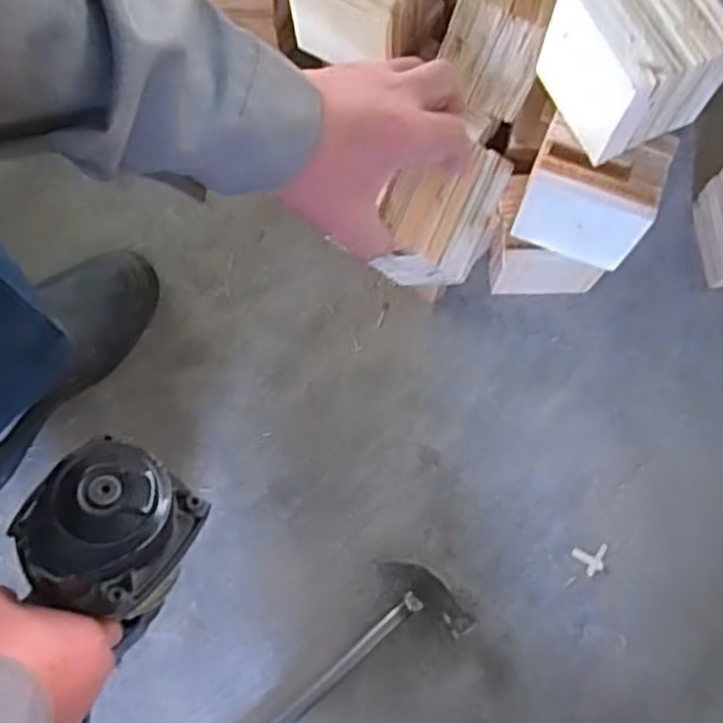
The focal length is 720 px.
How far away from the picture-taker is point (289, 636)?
24.45 inches

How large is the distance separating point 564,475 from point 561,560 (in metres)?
0.08

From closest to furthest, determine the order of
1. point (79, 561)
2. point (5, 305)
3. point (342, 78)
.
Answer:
point (79, 561)
point (342, 78)
point (5, 305)

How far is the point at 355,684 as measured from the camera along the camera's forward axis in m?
0.62

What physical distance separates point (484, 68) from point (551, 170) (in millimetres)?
116

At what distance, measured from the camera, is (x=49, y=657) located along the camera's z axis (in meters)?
0.39

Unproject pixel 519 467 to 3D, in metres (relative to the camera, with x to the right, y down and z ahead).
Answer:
(0.145, 0.097, 0.657)

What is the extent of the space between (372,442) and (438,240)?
0.23m

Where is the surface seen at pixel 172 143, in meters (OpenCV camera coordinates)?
(-0.097, -0.111, 0.367)

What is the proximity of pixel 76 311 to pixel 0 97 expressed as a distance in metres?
0.34

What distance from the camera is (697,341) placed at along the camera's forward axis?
0.68 meters

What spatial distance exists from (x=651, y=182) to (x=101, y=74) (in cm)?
38.6

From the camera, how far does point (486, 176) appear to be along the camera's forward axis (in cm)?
51.2

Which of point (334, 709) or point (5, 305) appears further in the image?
point (334, 709)

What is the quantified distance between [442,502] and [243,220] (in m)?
0.33

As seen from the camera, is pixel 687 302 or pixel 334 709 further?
pixel 687 302

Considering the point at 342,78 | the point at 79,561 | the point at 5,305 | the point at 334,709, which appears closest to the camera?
the point at 79,561

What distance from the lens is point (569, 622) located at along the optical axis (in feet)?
2.06

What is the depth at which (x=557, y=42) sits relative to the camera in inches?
19.98

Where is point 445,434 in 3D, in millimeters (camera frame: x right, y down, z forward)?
(77, 67, 660)

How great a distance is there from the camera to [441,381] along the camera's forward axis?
2.198ft

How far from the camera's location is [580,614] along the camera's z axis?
628 millimetres
